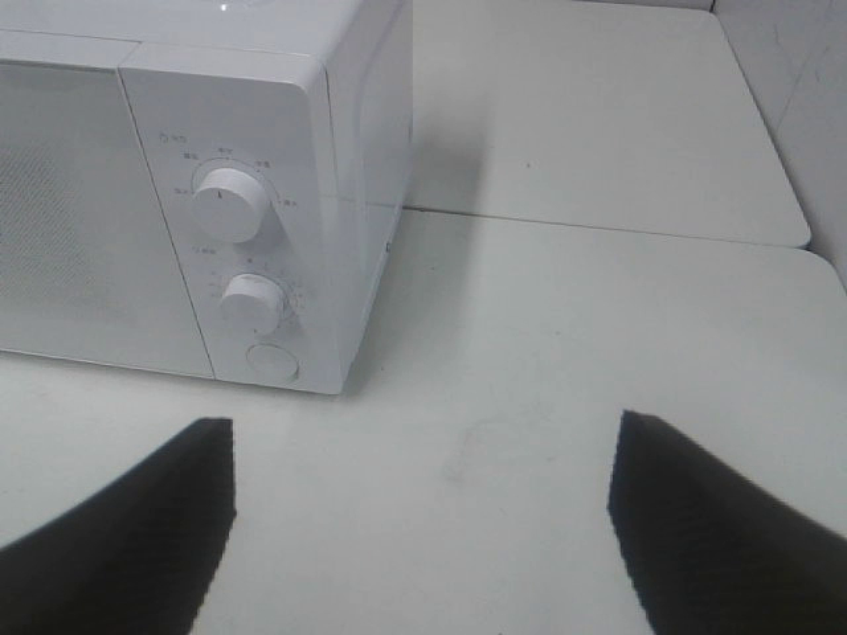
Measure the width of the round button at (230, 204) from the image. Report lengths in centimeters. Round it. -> The width of the round button at (230, 204) is 3 cm.
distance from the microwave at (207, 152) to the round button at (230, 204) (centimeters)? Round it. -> Taking depth into account, the microwave at (207, 152) and the round button at (230, 204) are 3 cm apart.
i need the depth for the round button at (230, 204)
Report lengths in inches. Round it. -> Relative to the camera, the round button at (230, 204) sits at a depth of 13 in.
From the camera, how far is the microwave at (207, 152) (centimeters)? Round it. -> Looking through the camera, the microwave at (207, 152) is about 34 cm away.
